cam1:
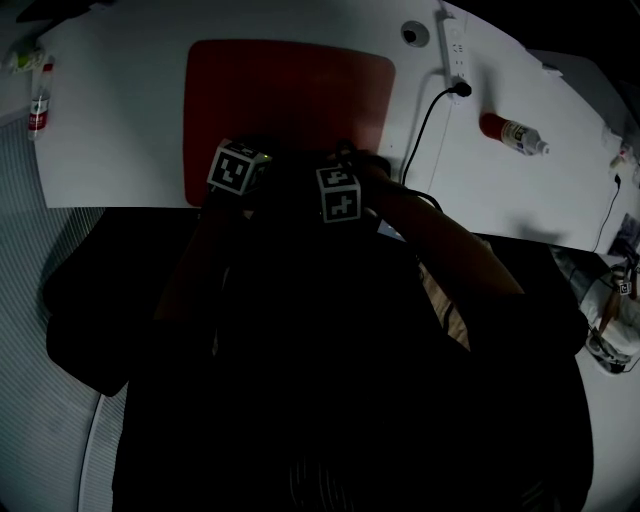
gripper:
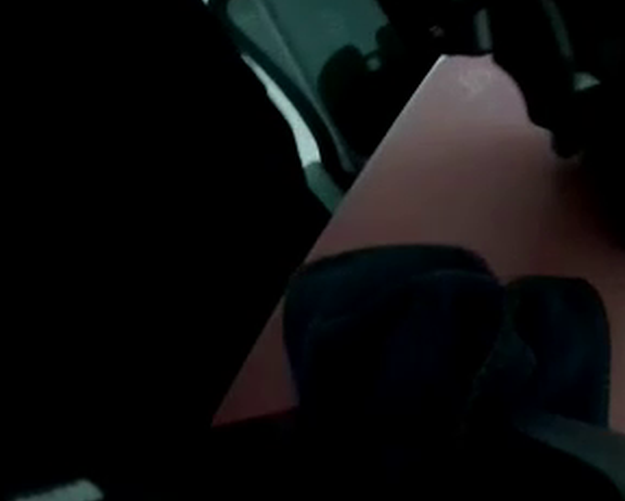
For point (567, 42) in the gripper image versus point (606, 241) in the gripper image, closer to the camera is point (567, 42) in the gripper image.
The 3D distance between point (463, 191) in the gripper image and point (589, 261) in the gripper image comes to 3 inches.
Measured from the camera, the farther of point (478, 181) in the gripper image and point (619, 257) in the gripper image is point (478, 181) in the gripper image.
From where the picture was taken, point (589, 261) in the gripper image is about 4 inches away.
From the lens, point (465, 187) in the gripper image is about 6 inches away.
